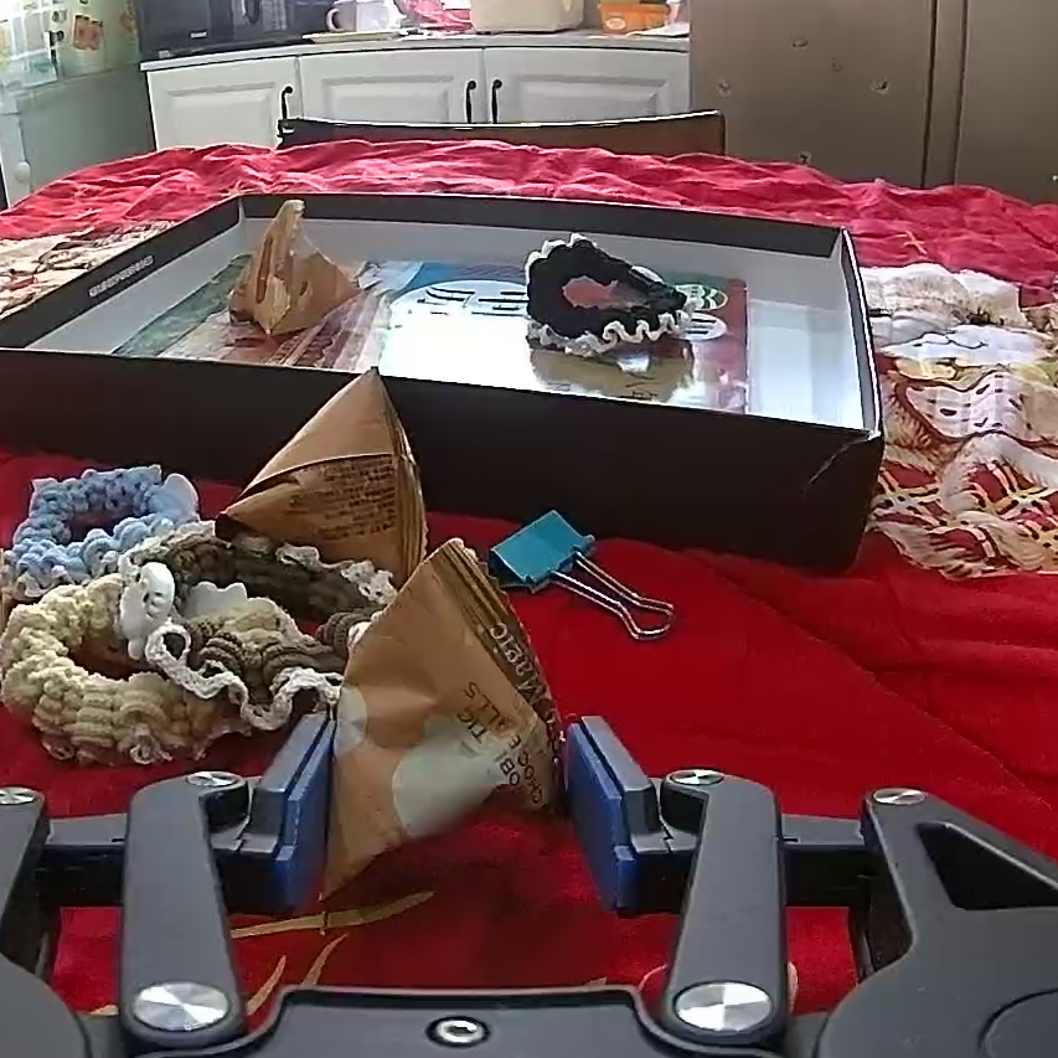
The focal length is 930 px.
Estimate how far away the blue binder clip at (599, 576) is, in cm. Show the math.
True size: about 4.8 cm
Edges: (506, 539), (674, 607)
Size in the image = sqrt((674 - 506)^2 + (607 - 539)^2) = 181 px
Depth = focal length * true size / size in the image = 930 * 4.8 / 181 = 24.7 cm
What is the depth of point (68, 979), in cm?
14.1
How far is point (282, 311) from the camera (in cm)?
36.5
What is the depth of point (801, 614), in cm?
22.5
